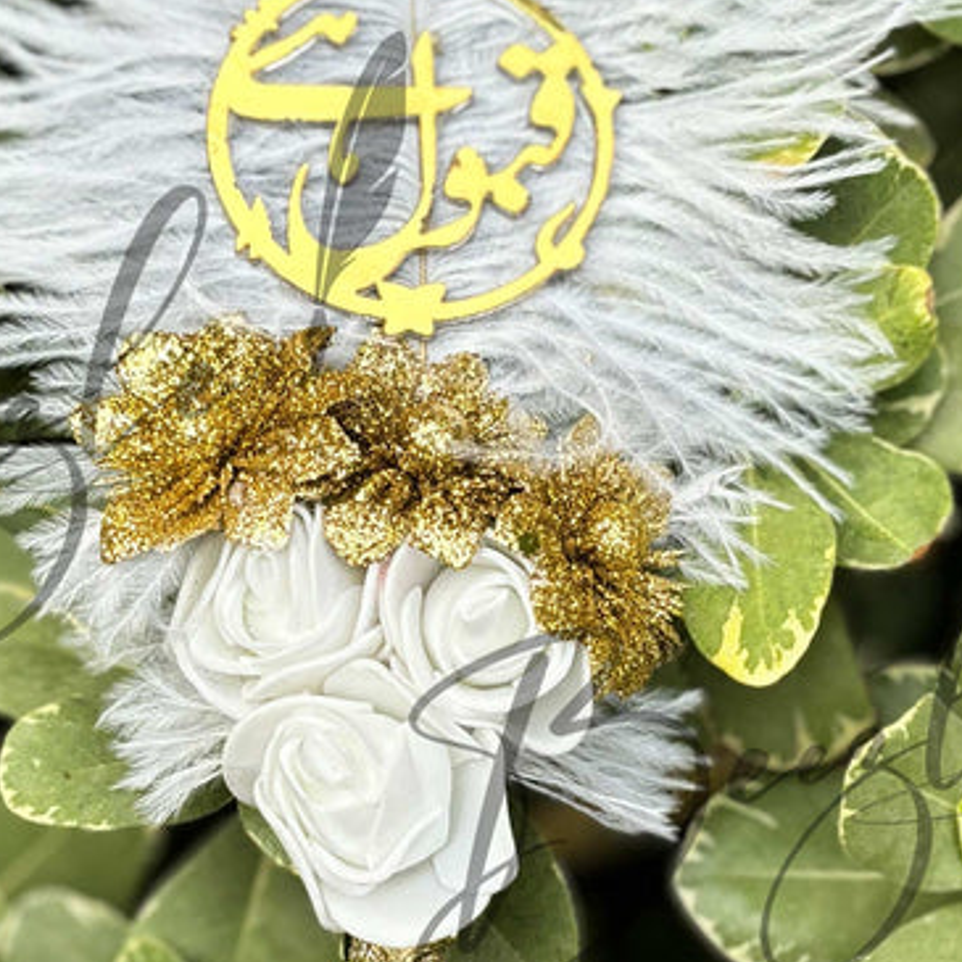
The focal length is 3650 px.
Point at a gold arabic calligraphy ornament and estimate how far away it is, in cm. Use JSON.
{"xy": [438, 172], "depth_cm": 45.4}
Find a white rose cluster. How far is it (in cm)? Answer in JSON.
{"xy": [378, 715], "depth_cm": 42.5}
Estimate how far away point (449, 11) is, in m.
0.462
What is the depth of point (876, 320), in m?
0.458
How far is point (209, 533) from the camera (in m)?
0.440
